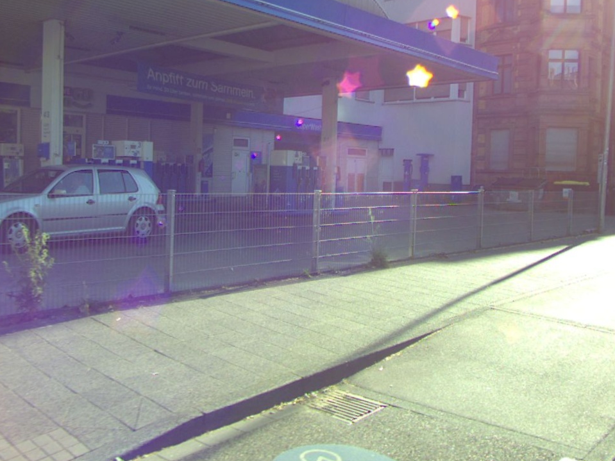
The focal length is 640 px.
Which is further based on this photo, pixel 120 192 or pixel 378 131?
pixel 378 131

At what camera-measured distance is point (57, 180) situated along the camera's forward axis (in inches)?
433

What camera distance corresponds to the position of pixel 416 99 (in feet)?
116

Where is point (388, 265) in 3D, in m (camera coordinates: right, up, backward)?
(1.11, -0.46, -9.31)

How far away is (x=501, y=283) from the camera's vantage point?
8.66 metres

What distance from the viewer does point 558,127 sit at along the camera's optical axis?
32842mm

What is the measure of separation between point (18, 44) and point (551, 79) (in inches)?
1003

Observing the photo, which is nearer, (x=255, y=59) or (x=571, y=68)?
(x=255, y=59)

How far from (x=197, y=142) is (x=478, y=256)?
1580 cm

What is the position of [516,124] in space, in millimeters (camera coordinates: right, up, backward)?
(10269, 5207, -33874)

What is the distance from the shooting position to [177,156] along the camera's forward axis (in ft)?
81.8

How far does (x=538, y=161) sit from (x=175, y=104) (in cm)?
1877

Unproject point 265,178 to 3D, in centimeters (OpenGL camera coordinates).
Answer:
(-123, 145, -1850)

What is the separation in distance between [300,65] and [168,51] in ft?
12.9

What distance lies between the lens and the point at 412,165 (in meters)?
33.1

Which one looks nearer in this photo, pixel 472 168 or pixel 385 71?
pixel 385 71

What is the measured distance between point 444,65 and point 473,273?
447 inches

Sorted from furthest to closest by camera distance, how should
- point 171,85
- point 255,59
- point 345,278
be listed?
1. point 255,59
2. point 171,85
3. point 345,278

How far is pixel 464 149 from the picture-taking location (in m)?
34.6

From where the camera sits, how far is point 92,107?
21.3 meters

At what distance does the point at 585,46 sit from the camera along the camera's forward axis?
32.5 m

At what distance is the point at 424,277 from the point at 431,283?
23 cm

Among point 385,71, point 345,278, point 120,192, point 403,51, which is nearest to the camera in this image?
point 345,278
